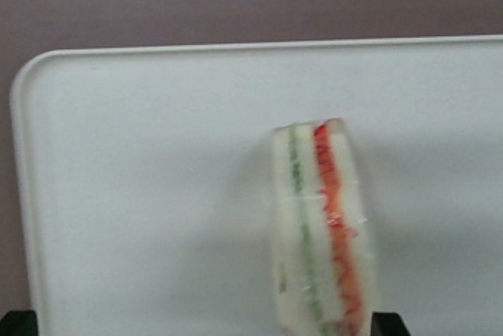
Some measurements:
Input: How far must the fingertips go to be at the small triangular layered sandwich at x=320, y=234?
(A) 0.10 meters
(B) 0.20 meters
Output: B
Input: Looking at this frame, how far are the fingertips from the flat cream rectangular tray at x=131, y=202?
(A) 0.12 meters
(B) 0.24 meters
(C) 0.06 meters
(D) 0.03 meters
Output: B
